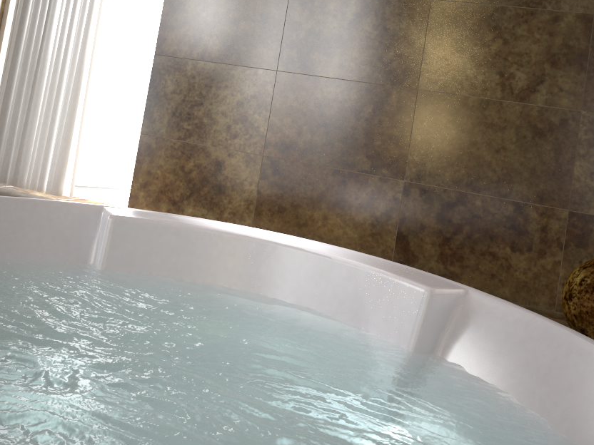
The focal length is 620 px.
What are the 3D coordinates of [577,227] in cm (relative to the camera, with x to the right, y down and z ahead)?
(99, 2, 221)

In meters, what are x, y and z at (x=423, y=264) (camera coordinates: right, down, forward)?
(0.48, 0.15, 2.39)

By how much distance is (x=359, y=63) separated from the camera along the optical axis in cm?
239

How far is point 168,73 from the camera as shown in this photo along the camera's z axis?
2.65 meters

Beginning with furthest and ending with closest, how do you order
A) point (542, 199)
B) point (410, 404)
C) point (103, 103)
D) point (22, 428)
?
point (103, 103)
point (542, 199)
point (410, 404)
point (22, 428)

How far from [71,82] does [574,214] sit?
2166 mm

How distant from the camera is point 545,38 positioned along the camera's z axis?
7.10 feet

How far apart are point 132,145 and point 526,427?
3003 millimetres

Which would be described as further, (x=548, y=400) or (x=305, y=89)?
(x=305, y=89)

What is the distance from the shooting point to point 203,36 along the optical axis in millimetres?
2582

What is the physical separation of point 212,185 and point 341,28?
852 mm

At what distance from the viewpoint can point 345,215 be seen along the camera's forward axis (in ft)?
8.10

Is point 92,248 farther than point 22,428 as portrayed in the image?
Yes

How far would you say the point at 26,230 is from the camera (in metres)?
1.58

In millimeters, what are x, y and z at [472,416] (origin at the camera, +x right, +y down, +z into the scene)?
(290, 312, 1105)

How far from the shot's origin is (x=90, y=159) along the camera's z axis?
3527 millimetres

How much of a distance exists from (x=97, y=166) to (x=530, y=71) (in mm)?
2434

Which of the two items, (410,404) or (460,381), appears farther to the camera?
(460,381)

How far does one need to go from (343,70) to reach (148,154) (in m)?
0.94

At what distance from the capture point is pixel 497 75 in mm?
2232

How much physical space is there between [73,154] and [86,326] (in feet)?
5.94

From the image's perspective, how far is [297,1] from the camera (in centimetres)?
244

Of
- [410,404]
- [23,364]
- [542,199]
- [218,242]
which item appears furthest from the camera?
[542,199]
